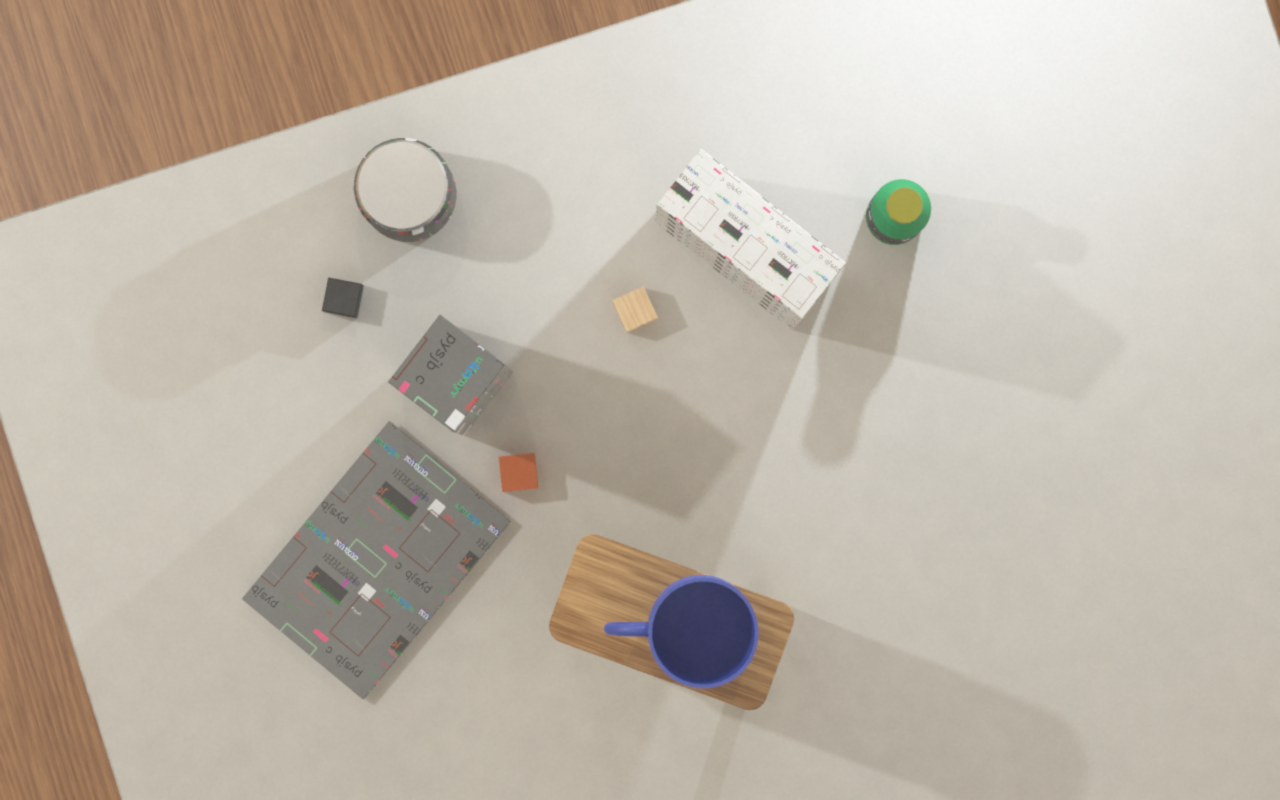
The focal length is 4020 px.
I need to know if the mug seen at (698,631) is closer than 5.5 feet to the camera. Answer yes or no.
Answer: No
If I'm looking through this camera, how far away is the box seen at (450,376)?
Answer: 10.9 feet
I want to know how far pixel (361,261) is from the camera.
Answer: 11.7 feet
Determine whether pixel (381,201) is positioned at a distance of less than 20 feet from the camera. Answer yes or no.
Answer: Yes
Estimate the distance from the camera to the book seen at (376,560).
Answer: 11.6 feet
